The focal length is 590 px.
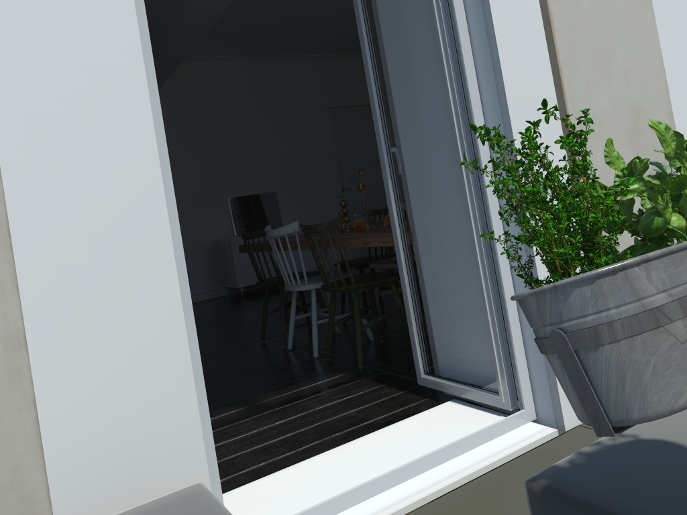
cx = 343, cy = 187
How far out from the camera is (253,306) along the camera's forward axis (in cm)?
624

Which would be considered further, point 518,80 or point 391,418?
point 391,418

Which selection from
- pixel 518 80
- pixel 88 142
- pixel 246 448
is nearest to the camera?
pixel 88 142

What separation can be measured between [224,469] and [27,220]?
1.35m

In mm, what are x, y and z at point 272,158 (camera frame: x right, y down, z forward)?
(-984, -393, 8134)

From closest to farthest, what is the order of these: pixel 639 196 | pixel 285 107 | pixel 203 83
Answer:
1. pixel 639 196
2. pixel 203 83
3. pixel 285 107

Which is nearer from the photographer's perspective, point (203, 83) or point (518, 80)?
point (518, 80)

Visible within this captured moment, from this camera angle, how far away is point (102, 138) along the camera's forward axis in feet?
4.49

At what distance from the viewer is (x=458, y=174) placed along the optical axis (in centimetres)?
1647

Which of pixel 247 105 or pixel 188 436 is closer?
pixel 188 436

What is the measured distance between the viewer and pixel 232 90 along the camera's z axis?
26.1ft

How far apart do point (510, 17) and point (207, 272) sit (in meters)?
6.12

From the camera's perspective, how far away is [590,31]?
218 cm

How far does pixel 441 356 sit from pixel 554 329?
14573mm

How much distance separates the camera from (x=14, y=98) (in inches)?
50.7

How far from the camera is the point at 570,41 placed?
2.12 metres

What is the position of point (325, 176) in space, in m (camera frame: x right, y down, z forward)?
(-0.26, -0.16, 8.53)

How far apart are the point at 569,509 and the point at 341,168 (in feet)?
25.8

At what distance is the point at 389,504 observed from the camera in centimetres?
169

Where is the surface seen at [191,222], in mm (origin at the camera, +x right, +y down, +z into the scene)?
(-1924, 454, 7481)

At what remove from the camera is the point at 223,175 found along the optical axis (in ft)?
25.5

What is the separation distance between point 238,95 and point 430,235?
8.76 m

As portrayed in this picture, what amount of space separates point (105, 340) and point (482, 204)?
1.39 meters
